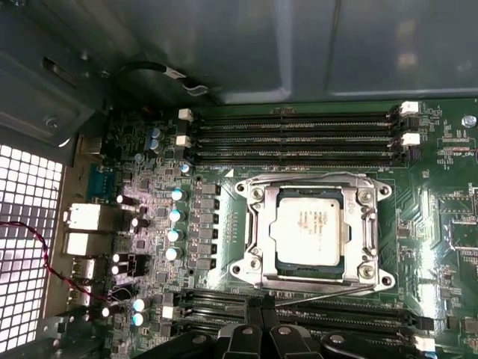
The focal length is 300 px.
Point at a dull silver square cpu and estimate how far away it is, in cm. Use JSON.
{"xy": [310, 229], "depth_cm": 18.7}
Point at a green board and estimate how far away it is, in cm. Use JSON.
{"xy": [441, 247], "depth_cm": 17.8}
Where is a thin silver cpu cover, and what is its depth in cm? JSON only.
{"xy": [262, 232], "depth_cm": 19.5}
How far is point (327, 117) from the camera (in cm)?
20.2
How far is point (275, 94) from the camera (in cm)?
21.3
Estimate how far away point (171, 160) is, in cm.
22.4
